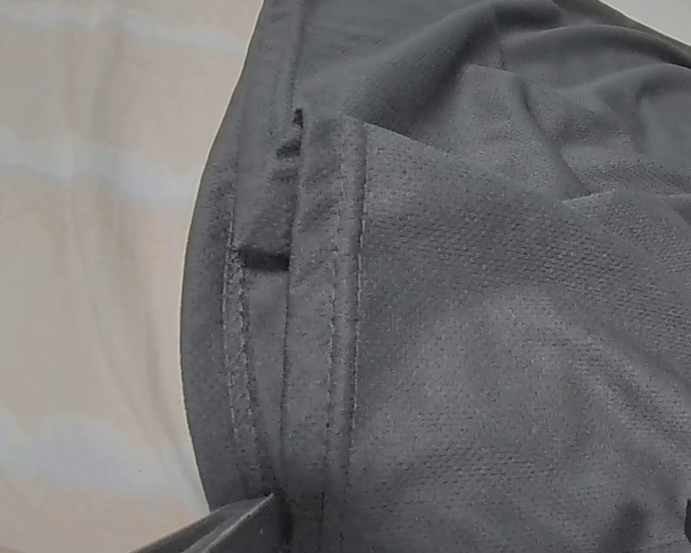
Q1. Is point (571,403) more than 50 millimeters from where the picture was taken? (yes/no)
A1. yes

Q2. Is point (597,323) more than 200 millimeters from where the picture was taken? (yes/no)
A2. no

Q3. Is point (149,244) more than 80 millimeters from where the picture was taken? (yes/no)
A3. yes

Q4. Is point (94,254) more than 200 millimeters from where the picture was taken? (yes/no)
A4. no

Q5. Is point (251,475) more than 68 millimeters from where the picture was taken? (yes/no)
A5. yes

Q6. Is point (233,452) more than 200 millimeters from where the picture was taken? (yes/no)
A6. no

